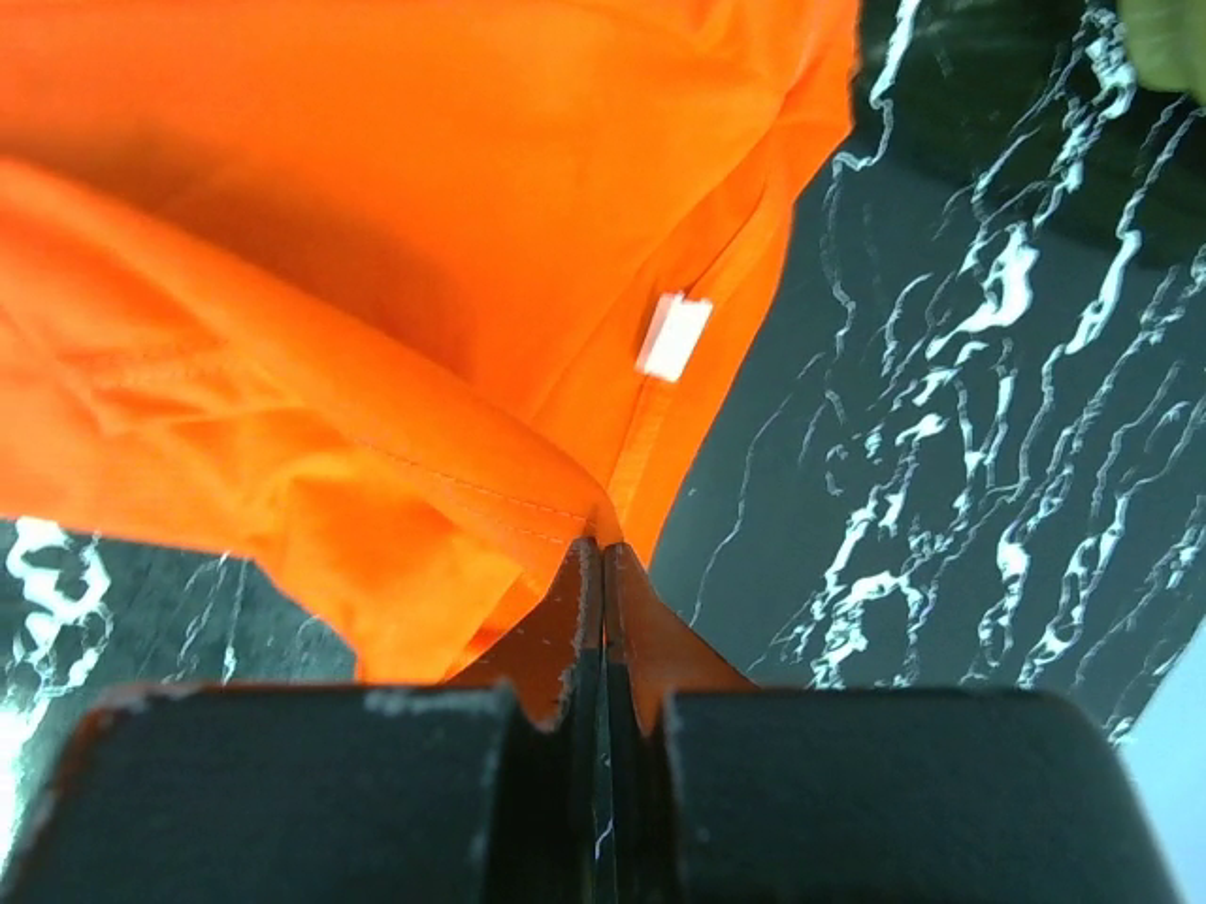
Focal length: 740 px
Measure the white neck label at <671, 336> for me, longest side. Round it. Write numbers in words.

three centimetres

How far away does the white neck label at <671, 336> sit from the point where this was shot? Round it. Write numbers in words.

twenty-four centimetres

